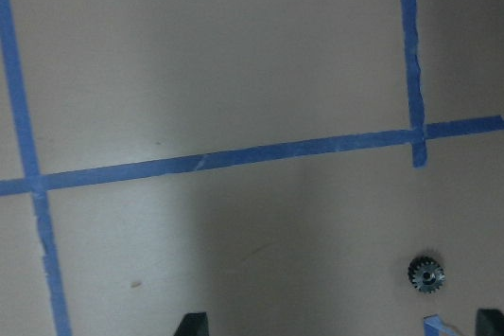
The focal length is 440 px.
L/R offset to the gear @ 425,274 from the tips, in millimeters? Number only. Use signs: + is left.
-66
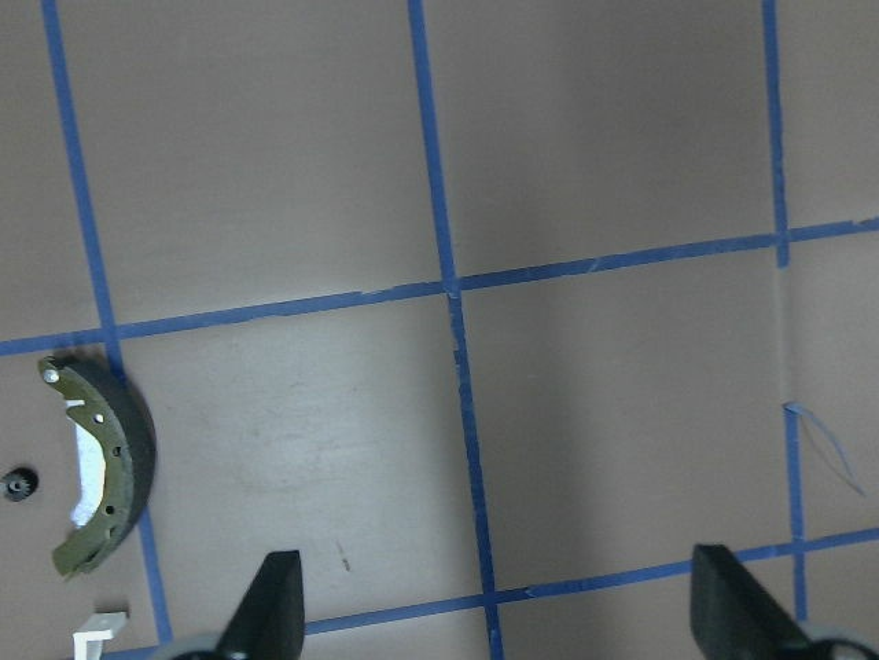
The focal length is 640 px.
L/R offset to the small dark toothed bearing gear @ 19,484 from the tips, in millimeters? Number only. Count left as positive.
311
